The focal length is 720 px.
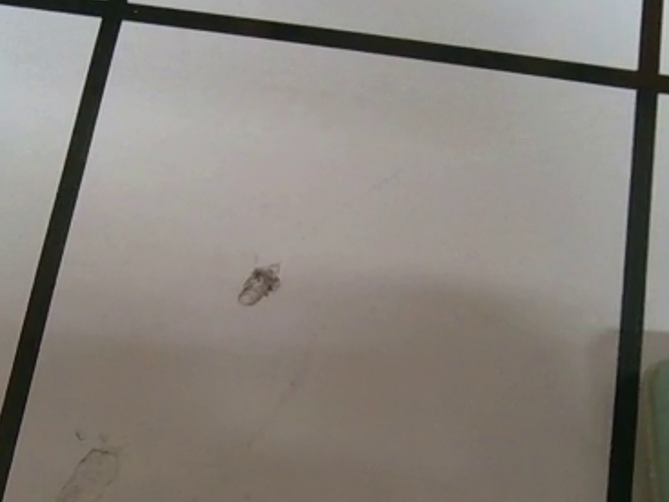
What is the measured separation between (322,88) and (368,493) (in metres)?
0.072

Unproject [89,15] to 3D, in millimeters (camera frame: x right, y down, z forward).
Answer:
(-47, -45, 138)

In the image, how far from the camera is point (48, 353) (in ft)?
0.387

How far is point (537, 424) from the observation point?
117 millimetres

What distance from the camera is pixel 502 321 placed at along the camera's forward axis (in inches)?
4.81

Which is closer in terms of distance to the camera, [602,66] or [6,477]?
[6,477]

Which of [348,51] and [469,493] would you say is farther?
[348,51]

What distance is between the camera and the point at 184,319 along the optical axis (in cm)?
12.1

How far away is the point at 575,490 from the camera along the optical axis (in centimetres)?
11.4

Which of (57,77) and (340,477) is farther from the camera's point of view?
(57,77)

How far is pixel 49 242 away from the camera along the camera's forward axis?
0.124 m

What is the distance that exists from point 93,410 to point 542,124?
3.66 inches

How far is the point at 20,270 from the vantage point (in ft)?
0.401

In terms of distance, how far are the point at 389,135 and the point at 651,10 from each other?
0.055 meters

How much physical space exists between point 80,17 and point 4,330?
0.201 feet

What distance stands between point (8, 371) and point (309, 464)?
0.175 feet

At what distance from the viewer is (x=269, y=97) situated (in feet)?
0.438

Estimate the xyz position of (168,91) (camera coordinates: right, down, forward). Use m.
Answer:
(-0.031, -0.029, 0.133)

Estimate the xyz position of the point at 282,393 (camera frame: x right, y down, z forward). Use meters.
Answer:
(-0.009, 0.024, 0.117)

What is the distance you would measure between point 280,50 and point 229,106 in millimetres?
15

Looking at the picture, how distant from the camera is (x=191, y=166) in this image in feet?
0.423
